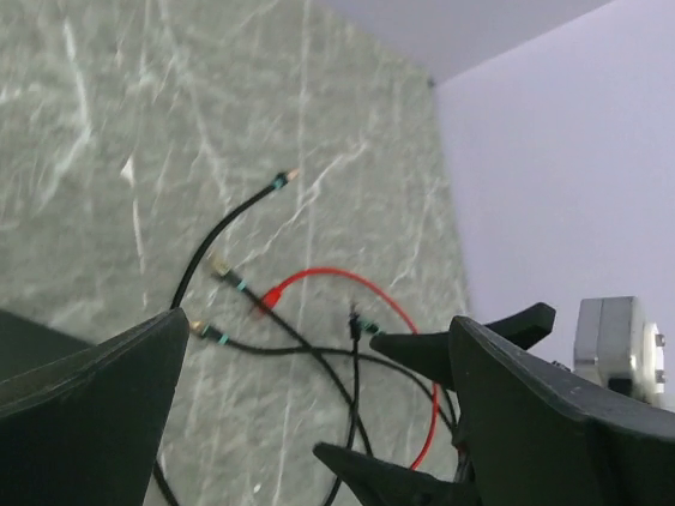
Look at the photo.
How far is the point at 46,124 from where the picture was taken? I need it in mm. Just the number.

341

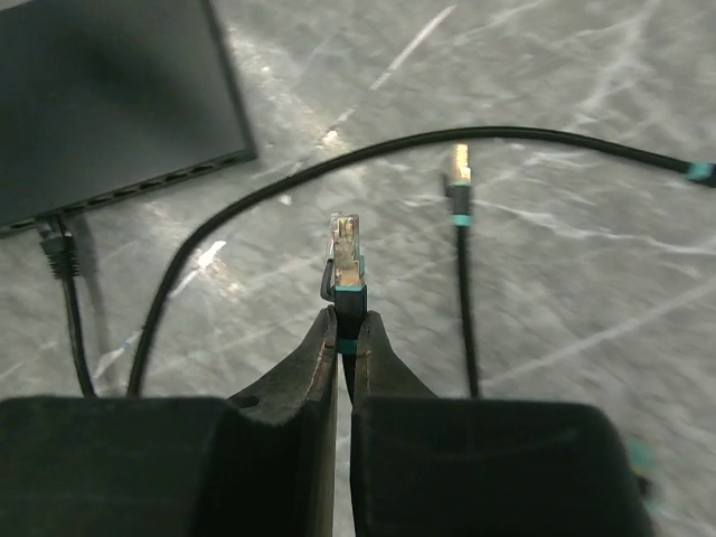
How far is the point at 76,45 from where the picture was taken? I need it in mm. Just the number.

215

